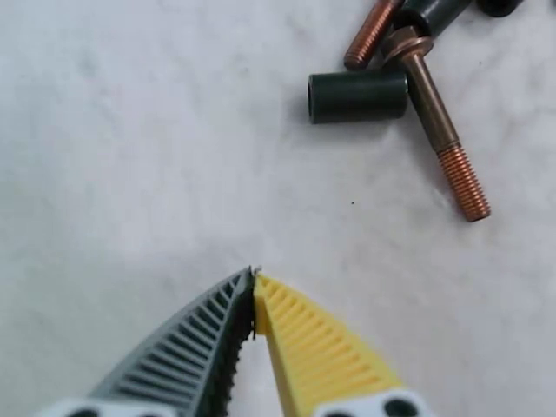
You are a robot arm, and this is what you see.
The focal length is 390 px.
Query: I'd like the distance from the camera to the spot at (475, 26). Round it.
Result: Around 16 centimeters
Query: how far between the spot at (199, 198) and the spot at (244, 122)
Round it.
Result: Around 4 centimeters
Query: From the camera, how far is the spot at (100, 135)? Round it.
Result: Around 15 centimeters
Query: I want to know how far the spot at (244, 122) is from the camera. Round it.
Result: Around 15 centimeters
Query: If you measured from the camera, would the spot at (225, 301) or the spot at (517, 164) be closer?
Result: The spot at (225, 301)
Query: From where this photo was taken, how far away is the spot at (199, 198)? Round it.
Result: Around 15 centimeters
